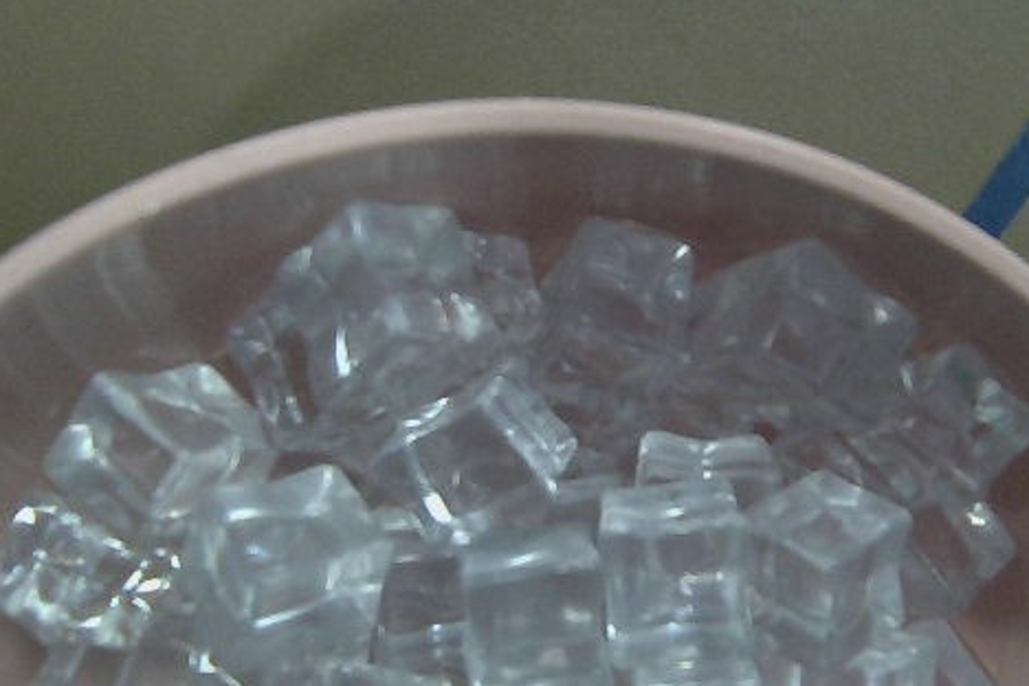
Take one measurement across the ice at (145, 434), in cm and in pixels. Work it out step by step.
Actual size ≈ 2.4 cm
Edges: (104, 373), (193, 506)
Size in the image = √((193 − 104)² + (506 − 373)²) = 160 px
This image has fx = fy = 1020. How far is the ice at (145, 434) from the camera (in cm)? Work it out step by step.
Distance = focal length × actual size ÷ size in the image = 1020 × 2.4 ÷ 160 = 15.3 cm
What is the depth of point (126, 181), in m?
0.197
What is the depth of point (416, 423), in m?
0.158
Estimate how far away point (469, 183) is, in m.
0.136
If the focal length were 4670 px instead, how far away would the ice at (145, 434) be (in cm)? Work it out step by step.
Distance = focal length × actual size ÷ size in the image = 4670 × 2.4 ÷ 160 = 70.0 cm
